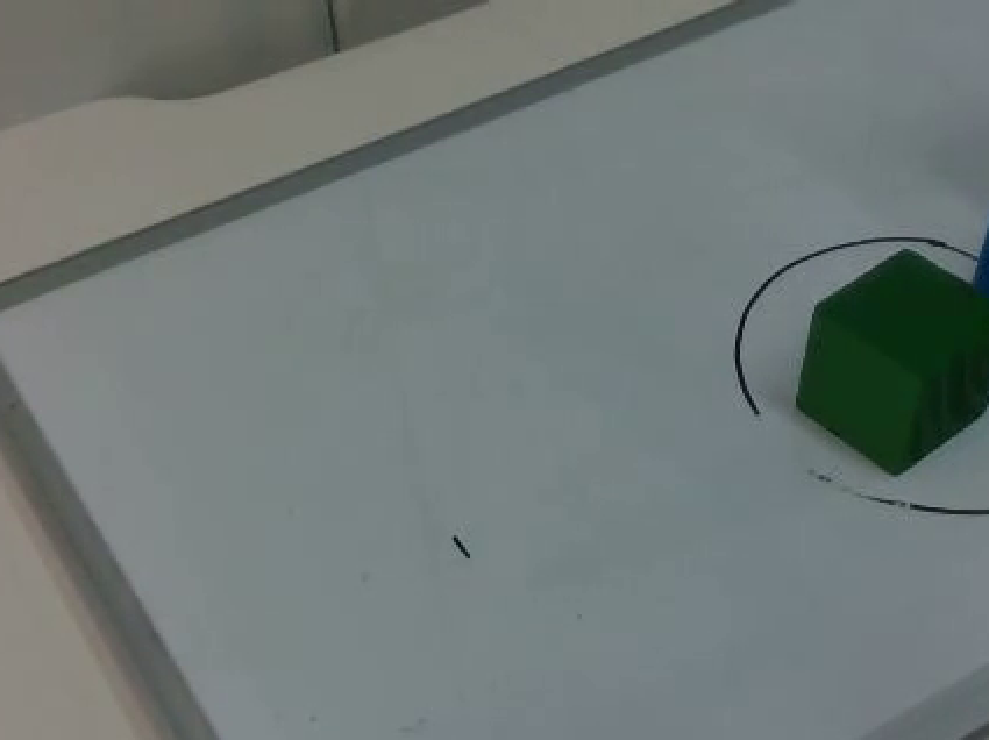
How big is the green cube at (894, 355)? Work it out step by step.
Real span ≈ 7.4 cm
Edge pixels: (817, 306), (982, 412)
Apparent span = √((982 − 817)² + (412 − 306)²) = 196 px
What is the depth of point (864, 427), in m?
0.511
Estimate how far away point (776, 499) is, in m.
0.511
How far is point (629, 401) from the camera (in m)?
0.548
